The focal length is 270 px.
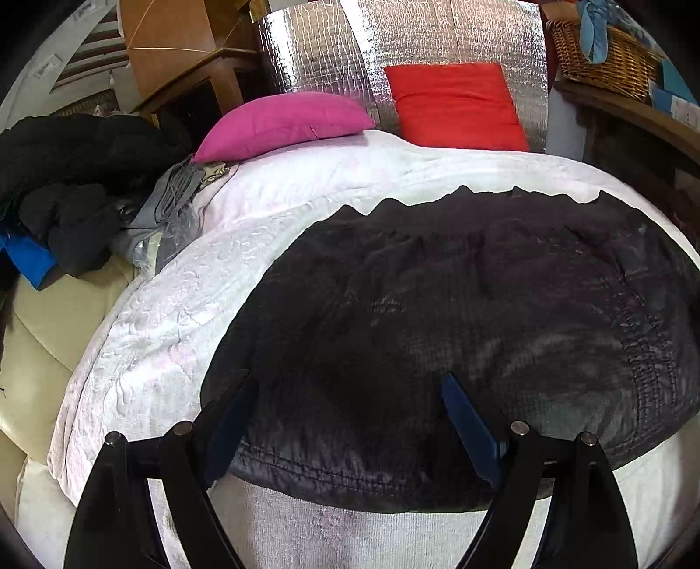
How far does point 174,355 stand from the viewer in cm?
24.5

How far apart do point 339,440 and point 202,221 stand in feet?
1.929

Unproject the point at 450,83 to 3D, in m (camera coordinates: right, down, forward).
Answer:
(0.315, -0.679, 0.591)

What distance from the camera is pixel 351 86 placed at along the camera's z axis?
0.712 metres

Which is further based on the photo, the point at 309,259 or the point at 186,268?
the point at 186,268

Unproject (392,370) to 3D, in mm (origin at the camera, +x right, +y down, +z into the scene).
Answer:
(20, 33, 124)

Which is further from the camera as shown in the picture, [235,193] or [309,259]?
[235,193]

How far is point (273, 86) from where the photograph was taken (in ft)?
2.322

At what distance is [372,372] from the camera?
0.410 feet

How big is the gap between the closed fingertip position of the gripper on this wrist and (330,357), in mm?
12

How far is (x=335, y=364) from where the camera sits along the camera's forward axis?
0.132 metres

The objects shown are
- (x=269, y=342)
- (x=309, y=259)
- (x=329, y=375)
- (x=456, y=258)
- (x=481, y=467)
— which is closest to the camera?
(x=481, y=467)

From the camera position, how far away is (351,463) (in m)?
0.094

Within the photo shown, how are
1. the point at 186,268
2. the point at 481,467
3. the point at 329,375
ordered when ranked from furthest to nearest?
the point at 186,268, the point at 329,375, the point at 481,467

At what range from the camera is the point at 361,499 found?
0.294 ft

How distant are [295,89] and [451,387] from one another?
1.033 m

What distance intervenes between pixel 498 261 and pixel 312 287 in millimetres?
131

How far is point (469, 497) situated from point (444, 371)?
2.32 inches

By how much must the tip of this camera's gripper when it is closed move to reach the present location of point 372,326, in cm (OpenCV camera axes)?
(1.3, -2.1, 1.7)

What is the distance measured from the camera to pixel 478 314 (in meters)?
0.135

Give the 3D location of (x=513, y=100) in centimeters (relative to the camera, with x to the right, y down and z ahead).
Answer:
(59.5, -72.6, 63.2)

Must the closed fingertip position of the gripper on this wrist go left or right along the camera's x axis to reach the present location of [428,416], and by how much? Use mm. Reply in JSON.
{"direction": "right", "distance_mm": 33}

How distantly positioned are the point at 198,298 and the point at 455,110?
80.1 cm

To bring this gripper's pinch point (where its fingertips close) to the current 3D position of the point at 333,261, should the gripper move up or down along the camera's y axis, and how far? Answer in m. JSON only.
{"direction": "up", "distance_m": 0.066}

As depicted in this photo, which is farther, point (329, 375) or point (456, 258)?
point (456, 258)

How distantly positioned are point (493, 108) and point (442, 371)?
2.824 ft

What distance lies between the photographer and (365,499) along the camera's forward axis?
89 mm
